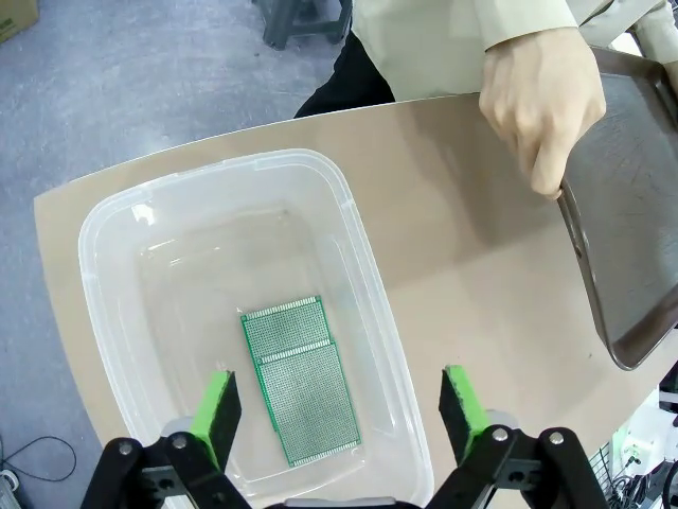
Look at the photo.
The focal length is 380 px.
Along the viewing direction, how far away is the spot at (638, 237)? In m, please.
The spot at (638, 237) sits about 0.281 m away.

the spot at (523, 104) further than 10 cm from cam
Yes.

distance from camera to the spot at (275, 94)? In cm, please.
127.1 cm or so.

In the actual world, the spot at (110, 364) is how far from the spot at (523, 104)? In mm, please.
Looks like 329 mm.

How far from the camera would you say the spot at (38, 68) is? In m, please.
The camera is 1.010 m from the spot at (38, 68).

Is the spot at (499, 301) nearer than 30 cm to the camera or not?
No.

